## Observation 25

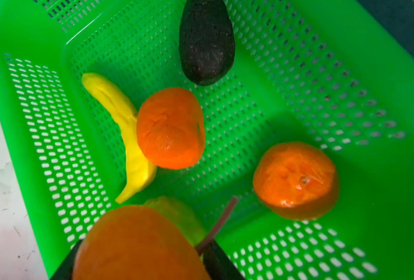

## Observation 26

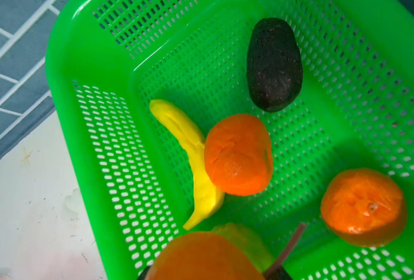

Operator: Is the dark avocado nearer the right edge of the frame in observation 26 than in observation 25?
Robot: yes
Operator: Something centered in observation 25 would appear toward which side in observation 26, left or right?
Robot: right
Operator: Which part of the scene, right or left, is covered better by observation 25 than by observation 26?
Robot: right
